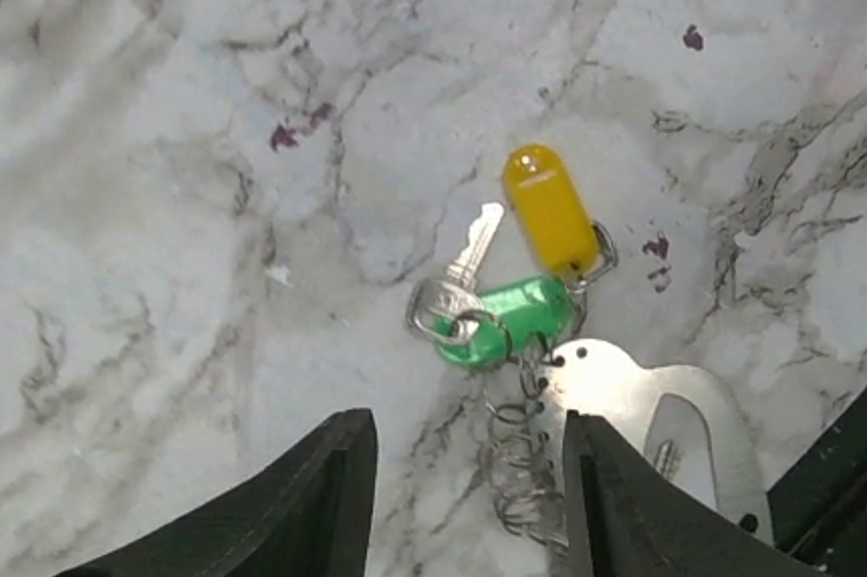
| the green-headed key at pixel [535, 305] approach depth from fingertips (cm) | 10.0 |
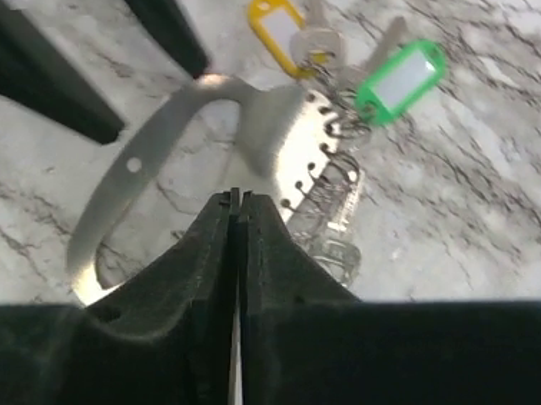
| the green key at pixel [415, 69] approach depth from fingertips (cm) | 10.9 |
